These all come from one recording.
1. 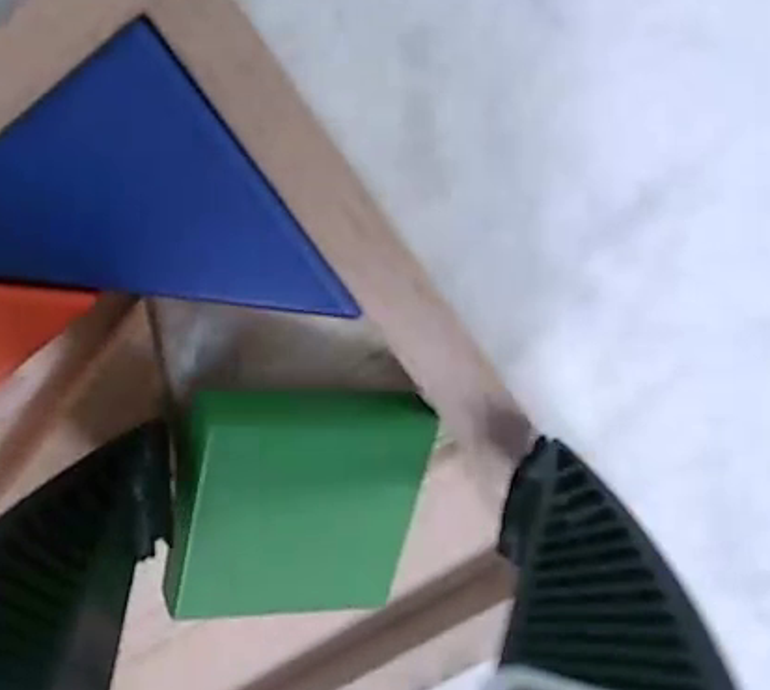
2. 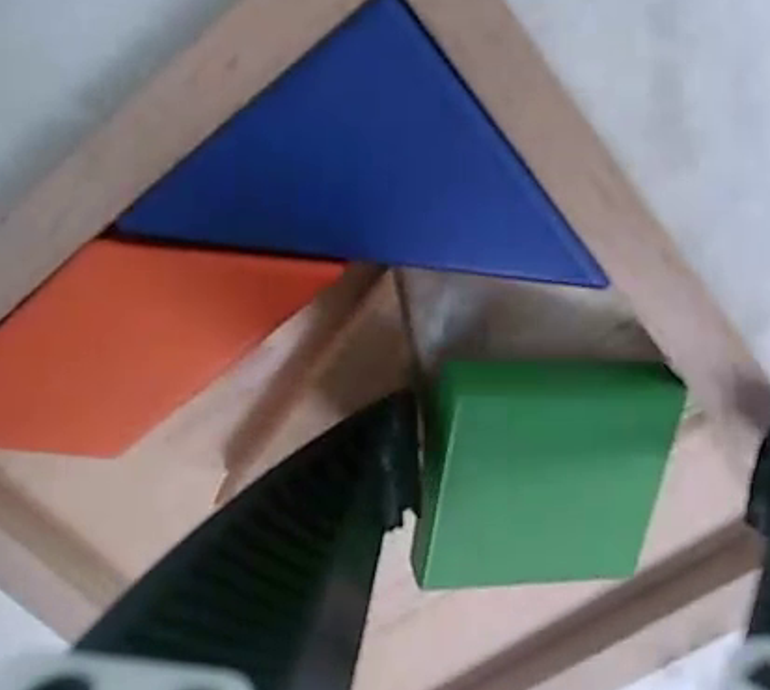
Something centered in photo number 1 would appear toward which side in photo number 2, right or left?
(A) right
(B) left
(A)
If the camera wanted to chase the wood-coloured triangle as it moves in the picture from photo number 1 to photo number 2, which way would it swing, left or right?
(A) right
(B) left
(A)
